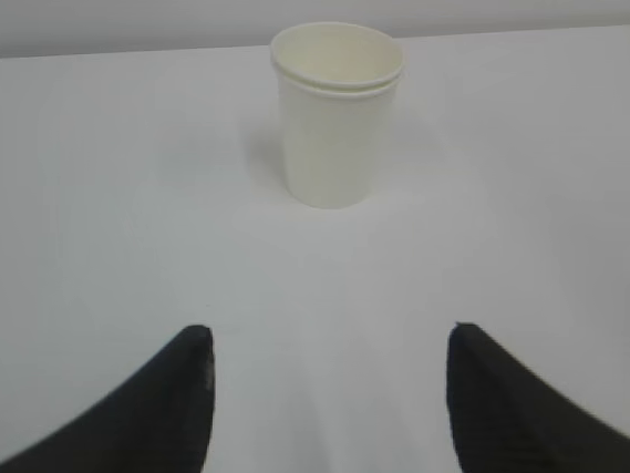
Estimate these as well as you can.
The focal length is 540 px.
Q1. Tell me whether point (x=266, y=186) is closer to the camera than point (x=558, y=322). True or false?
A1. false

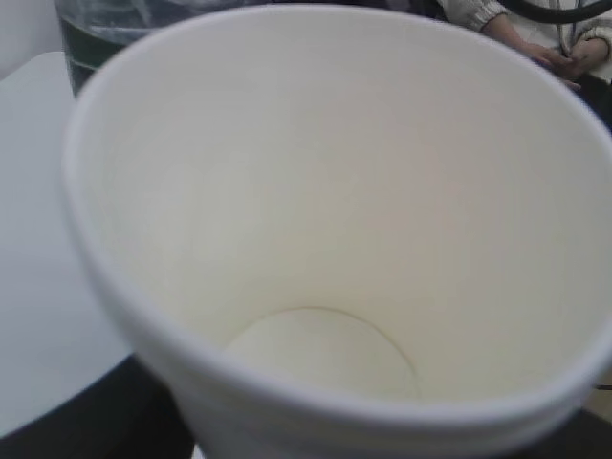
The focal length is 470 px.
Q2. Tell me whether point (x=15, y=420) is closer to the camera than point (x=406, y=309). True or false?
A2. false

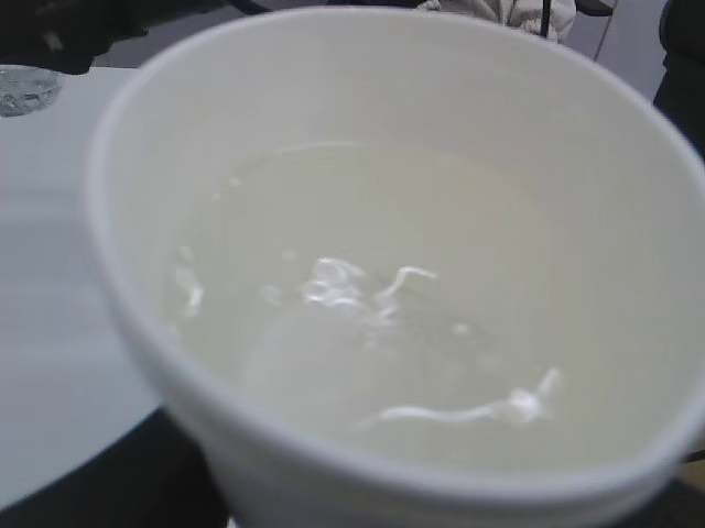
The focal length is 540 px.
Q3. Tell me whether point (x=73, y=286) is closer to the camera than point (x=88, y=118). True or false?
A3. true

